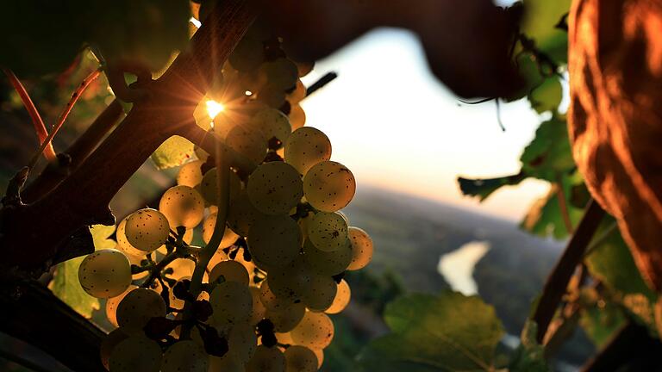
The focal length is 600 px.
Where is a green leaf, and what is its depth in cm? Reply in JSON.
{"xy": [487, 185], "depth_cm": 29.9}
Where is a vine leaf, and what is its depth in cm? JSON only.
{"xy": [172, 152], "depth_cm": 17.7}
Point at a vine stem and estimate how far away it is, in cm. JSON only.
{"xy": [565, 268], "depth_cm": 25.5}
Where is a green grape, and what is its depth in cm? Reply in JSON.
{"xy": [275, 188], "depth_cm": 15.1}
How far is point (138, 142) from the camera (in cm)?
13.4
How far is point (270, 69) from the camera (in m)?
0.168
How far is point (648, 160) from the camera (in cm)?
13.6
